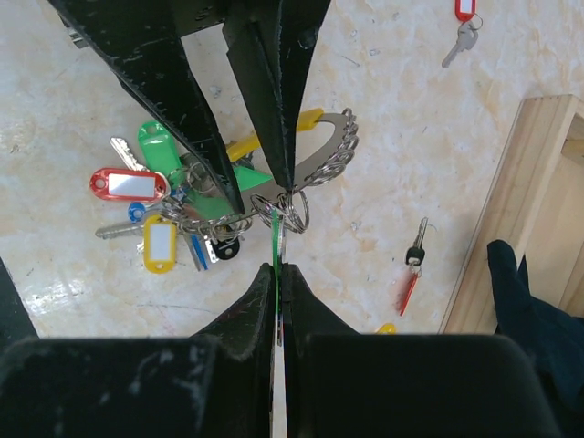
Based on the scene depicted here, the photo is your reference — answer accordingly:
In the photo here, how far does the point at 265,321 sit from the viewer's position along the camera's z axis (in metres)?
0.087

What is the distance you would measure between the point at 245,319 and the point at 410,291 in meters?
0.314

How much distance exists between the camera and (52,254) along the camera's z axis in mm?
240

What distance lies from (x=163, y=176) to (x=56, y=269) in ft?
0.317

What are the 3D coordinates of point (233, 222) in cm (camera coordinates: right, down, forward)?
(-3.2, 0.0, 19.3)

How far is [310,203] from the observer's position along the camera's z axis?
31.4 cm

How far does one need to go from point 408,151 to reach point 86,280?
0.297 meters

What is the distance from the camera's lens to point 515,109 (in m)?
0.397

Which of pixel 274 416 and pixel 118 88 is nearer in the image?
pixel 274 416

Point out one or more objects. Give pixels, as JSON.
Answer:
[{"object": "keyring", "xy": [327, 155]}]

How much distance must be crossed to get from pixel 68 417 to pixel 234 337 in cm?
4.7

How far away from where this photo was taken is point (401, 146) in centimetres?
34.2

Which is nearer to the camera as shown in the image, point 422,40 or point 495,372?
point 495,372

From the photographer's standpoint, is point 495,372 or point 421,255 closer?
point 495,372

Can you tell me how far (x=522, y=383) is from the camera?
0.032 metres

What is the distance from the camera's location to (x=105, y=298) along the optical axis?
260 mm

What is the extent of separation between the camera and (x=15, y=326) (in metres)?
0.254

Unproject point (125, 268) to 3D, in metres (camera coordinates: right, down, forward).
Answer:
(-0.122, 0.034, 0.262)
